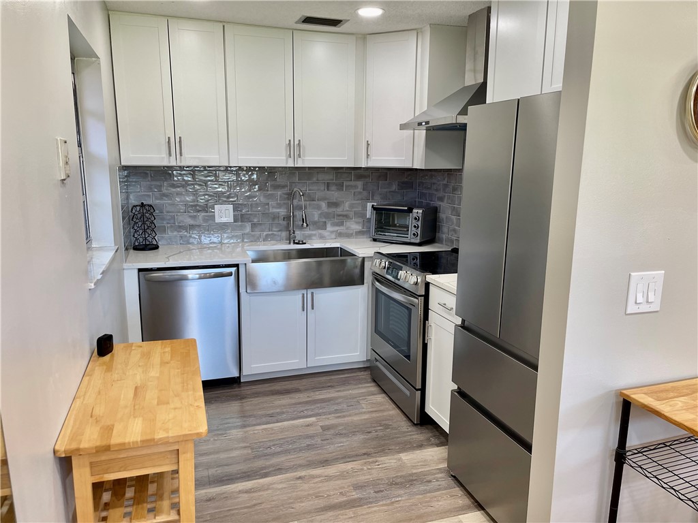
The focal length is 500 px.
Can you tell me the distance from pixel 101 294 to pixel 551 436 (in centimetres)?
190

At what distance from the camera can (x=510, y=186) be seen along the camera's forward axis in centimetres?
185

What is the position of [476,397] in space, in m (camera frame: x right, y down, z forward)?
(0.55, 0.59, 2.17)

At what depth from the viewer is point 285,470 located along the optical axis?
8.16 ft

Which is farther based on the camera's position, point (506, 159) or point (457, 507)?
point (457, 507)

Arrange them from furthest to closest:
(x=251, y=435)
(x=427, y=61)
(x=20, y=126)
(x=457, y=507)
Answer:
(x=427, y=61) > (x=251, y=435) > (x=457, y=507) > (x=20, y=126)

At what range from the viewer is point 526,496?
1841 mm

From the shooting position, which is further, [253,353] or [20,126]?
[253,353]

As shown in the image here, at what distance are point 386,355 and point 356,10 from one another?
2117 mm

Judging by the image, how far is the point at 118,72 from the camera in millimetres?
3066

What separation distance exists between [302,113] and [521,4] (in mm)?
1715

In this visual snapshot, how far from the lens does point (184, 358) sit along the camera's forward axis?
200cm

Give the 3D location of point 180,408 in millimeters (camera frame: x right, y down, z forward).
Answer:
(-528, 460, 1566)

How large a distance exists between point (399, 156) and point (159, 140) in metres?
1.61

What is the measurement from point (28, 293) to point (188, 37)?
8.34 feet

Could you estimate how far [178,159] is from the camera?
3279 mm

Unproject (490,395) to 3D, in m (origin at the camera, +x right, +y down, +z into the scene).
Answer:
(0.58, 0.55, 2.06)

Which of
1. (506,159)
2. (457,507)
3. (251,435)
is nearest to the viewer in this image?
(506,159)

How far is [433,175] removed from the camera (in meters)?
3.90

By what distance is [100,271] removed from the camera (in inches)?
83.0

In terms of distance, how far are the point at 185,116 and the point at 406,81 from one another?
1500 millimetres

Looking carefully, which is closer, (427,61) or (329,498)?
(329,498)

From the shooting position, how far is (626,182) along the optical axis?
1.47 metres
